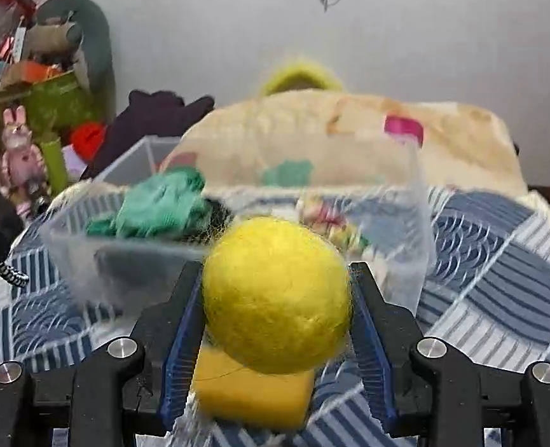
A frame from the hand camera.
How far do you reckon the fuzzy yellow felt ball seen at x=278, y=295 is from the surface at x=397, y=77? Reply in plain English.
155cm
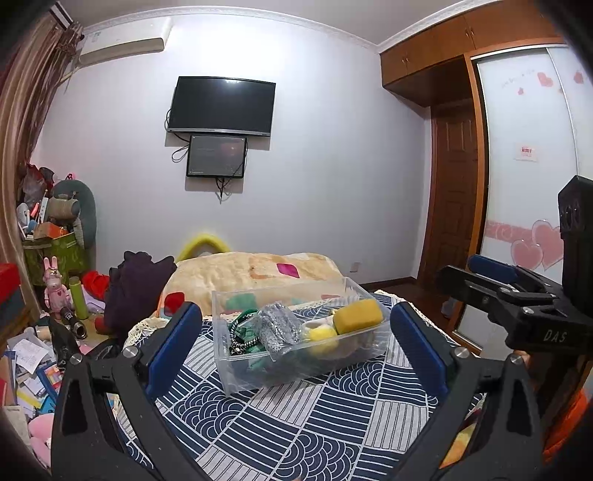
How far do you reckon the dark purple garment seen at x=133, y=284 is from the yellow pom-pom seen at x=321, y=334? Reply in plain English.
67cm
